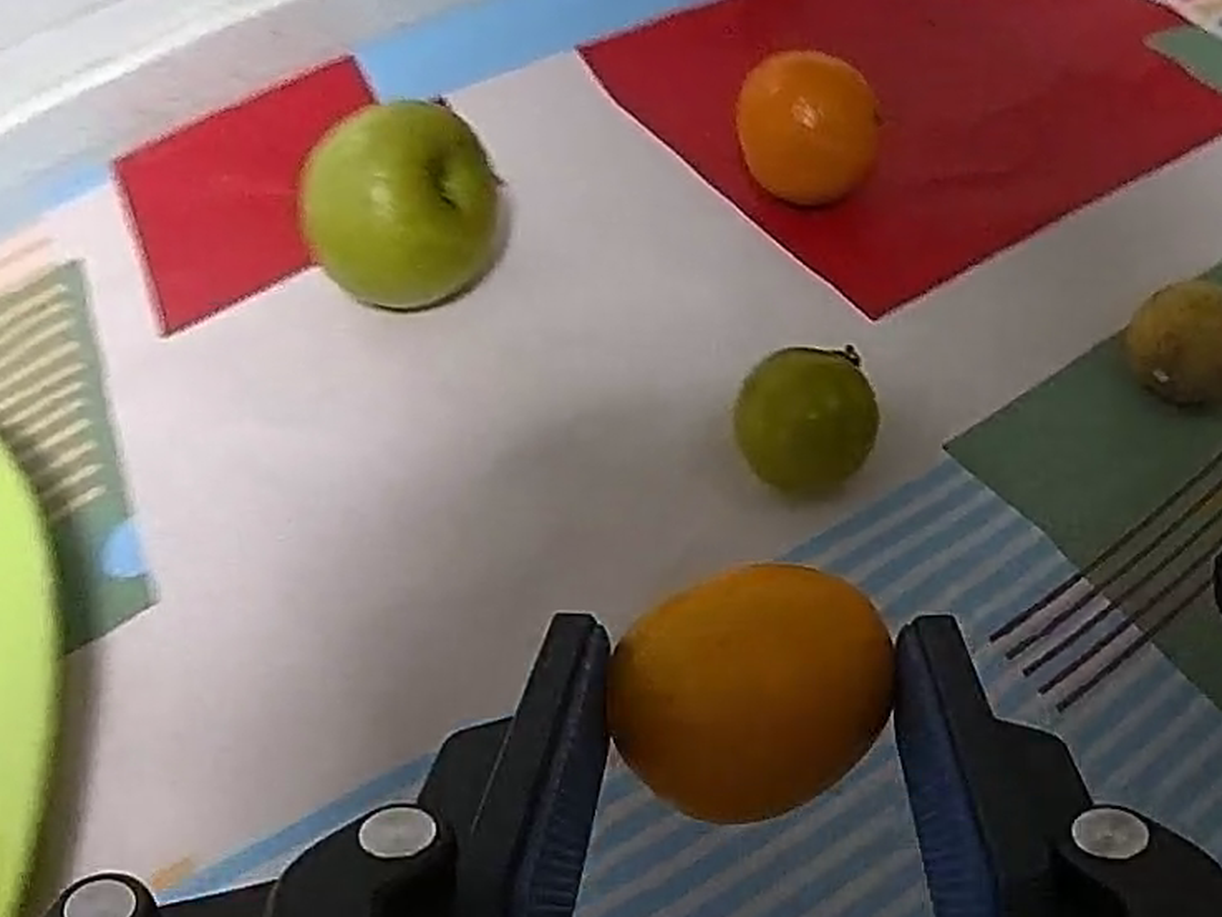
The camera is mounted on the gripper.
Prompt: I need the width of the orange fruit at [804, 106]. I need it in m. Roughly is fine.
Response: About 0.04 m

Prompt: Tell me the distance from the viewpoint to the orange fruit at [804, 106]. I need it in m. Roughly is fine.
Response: About 0.25 m

